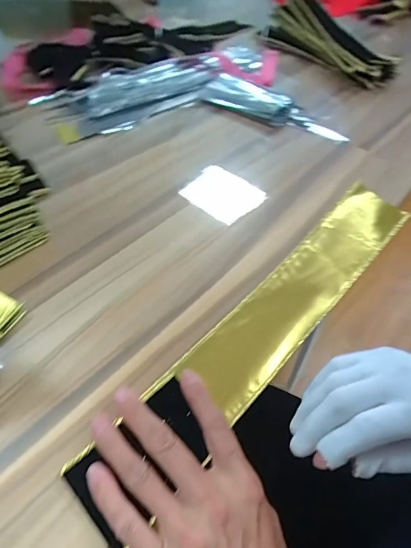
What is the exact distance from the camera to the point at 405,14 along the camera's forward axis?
910mm

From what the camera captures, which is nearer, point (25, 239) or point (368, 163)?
point (25, 239)

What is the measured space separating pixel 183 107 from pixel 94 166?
0.649 feet

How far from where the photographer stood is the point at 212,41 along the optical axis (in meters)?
0.683

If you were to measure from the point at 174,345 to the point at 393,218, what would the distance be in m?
0.244

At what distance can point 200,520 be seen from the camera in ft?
0.643

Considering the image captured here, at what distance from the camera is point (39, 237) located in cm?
35.2

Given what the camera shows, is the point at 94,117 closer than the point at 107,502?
No

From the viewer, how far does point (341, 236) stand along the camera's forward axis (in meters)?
0.353

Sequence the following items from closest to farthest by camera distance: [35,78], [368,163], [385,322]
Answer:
[368,163], [35,78], [385,322]

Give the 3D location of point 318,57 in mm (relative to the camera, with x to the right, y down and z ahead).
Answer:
(222, -424, 704)

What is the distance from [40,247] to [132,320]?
13.3 centimetres

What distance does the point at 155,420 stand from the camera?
232 millimetres

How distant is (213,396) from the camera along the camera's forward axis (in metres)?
0.257

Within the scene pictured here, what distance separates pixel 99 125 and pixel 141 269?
0.936ft

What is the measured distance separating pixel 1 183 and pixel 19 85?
33.0 centimetres

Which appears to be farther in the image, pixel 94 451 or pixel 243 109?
pixel 243 109

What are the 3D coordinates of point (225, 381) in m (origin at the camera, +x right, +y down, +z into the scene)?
(0.015, 0.081, 0.271)

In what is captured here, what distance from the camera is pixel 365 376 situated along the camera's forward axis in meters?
0.252

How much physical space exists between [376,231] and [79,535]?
1.114ft

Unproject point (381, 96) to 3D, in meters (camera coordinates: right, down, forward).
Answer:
(0.287, -0.290, 0.586)

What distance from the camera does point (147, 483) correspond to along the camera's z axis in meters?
0.208

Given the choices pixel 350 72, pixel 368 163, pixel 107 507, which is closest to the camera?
pixel 107 507
